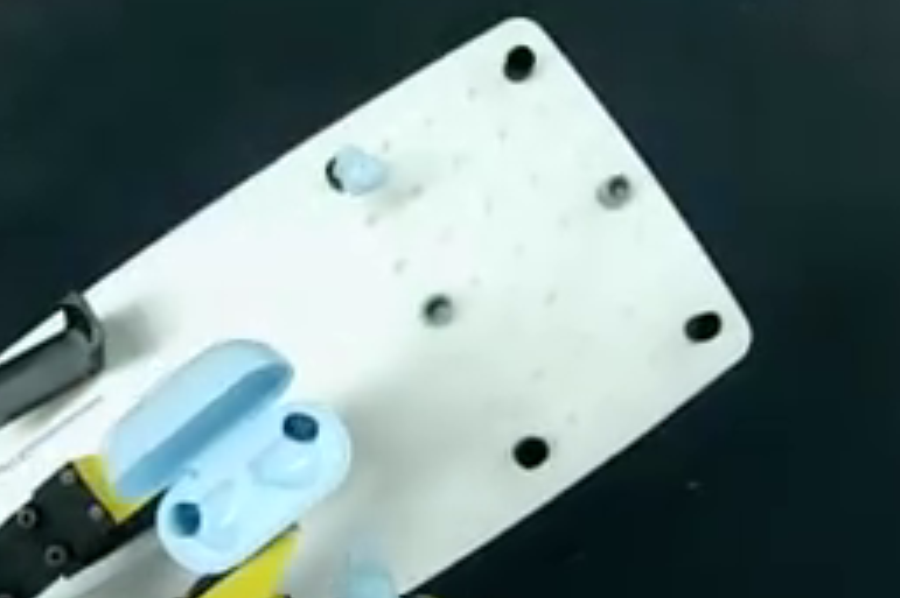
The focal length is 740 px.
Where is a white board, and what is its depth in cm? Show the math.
Position in the image: (593, 319)
Edges: (219, 199), (458, 557)
Apparent size = √((458 − 219)² + (557 − 199)²) = 430 px
True size ≈ 15.9 cm
Depth = focal length × true size / apparent size = 740 × 15.9 / 430 = 27.4 cm
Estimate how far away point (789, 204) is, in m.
0.266
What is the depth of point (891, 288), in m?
0.261
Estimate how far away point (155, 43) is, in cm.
28.8
